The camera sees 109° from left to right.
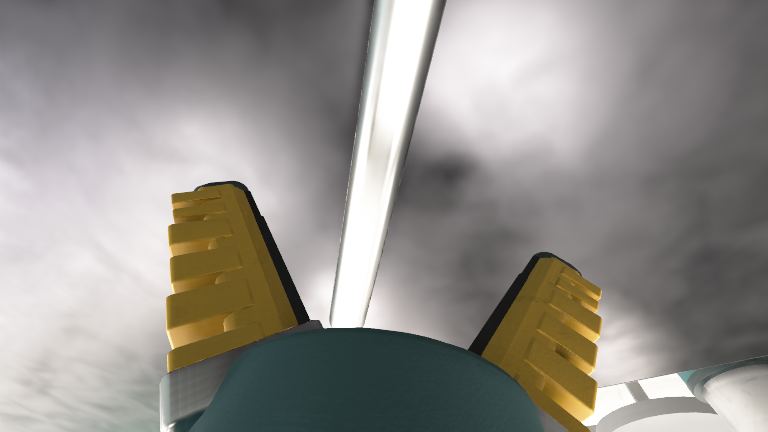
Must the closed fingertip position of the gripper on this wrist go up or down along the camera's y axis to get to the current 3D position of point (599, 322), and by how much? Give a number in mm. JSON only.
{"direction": "down", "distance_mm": 18}

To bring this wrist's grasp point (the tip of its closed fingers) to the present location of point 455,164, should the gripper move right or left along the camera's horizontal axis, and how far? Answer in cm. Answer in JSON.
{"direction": "right", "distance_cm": 4.1}

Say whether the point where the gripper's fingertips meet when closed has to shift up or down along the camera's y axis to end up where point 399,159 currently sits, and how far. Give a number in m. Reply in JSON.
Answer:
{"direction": "up", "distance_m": 0.043}

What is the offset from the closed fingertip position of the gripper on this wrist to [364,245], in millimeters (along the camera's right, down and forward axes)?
(-14, 6, 59)

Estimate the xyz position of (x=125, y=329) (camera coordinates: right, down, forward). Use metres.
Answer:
(-0.264, 0.116, 0.284)

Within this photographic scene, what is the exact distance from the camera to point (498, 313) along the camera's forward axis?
0.262 ft

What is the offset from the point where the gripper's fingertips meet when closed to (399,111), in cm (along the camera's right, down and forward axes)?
(0.5, -6.3, 1.4)

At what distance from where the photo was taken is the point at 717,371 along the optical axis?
51.4cm

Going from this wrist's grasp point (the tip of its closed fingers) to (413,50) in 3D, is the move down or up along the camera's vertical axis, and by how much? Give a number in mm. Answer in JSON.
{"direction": "up", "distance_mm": 84}

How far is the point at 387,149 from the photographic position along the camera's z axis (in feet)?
0.466

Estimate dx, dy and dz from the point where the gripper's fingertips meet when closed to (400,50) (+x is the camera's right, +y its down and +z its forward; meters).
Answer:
(0.005, -0.084, 0.001)

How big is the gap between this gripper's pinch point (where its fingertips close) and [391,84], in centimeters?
7.3

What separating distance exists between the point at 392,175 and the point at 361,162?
18 mm

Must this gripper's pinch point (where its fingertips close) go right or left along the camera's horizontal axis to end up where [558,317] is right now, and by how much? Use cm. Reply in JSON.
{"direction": "right", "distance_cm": 4.9}

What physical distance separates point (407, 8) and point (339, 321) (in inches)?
7.97

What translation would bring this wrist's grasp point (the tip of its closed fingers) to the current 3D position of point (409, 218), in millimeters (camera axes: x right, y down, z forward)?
(15, -11, 71)

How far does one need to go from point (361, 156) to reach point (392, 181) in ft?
0.071

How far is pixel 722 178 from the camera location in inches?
6.29

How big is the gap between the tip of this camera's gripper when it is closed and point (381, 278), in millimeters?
109

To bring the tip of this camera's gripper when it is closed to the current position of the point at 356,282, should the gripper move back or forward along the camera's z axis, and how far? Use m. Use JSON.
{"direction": "forward", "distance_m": 0.077}
